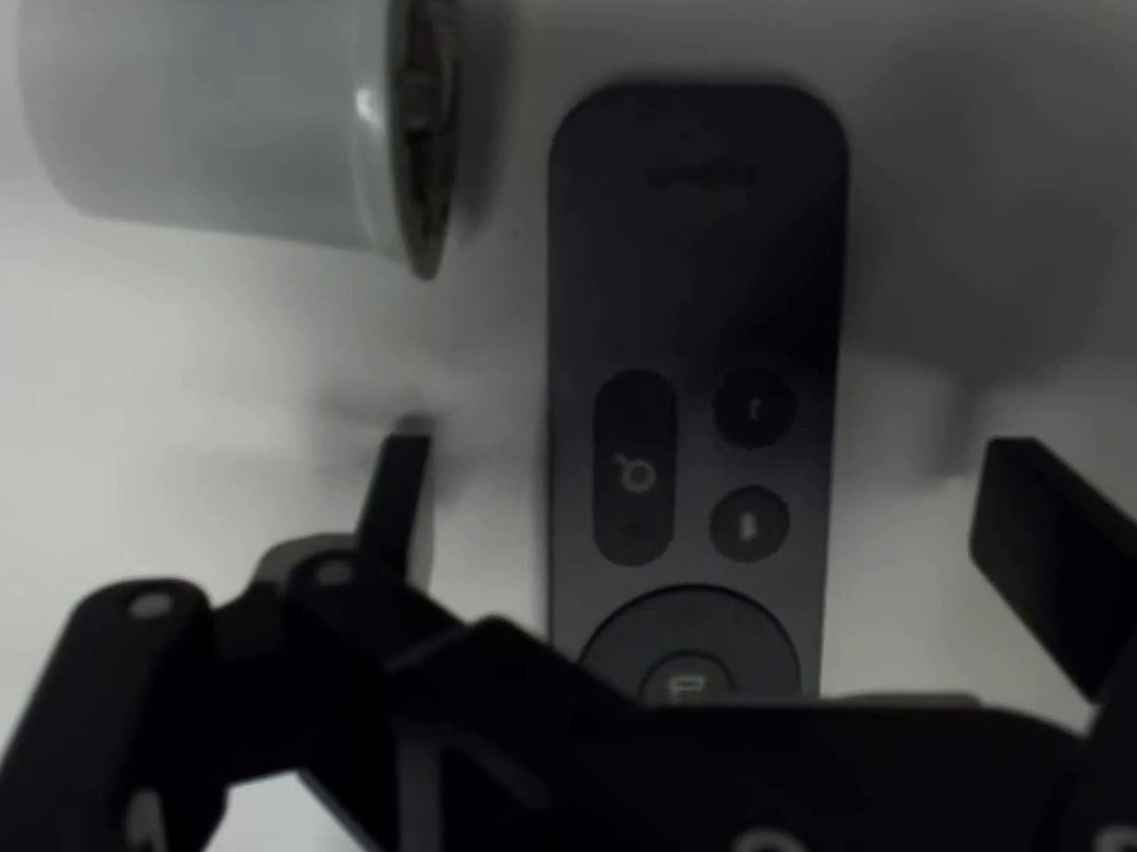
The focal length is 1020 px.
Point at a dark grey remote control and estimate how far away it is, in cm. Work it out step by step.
Pixel: (695, 256)
Edge pixels: (547, 390), (835, 392)
Apparent size = sqrt((835 - 547)**2 + (392 - 390)**2) = 288 px
Real size ~ 4.7 cm
Depth = focal length * real size / apparent size = 1020 * 4.7 / 288 = 16.6 cm
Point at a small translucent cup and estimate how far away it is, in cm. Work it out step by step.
Pixel: (210, 85)
Edge pixels: (18, 72), (461, 72)
Apparent size = 461 - 18 = 443 px
Real size ~ 5.8 cm
Depth = focal length * real size / apparent size = 1020 * 5.8 / 443 = 13.4 cm
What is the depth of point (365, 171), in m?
0.12
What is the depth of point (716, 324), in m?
0.16
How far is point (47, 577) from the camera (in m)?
0.17
